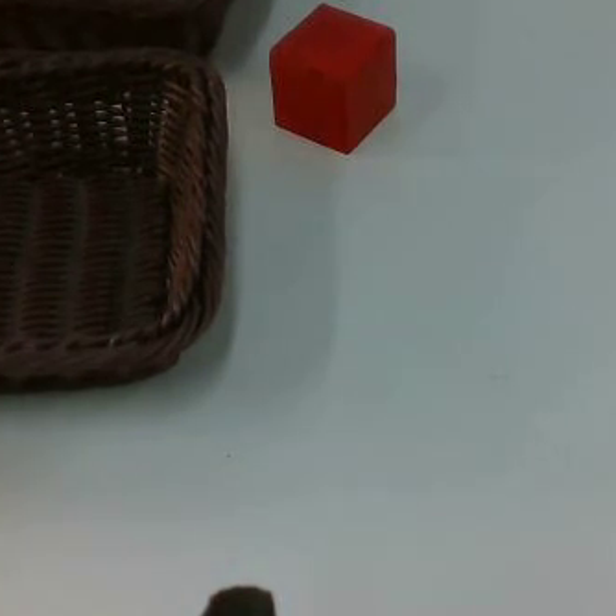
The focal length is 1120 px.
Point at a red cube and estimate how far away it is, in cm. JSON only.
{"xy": [332, 74], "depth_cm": 55.9}
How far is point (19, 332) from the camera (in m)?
0.503
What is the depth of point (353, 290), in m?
0.529
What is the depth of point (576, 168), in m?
0.576
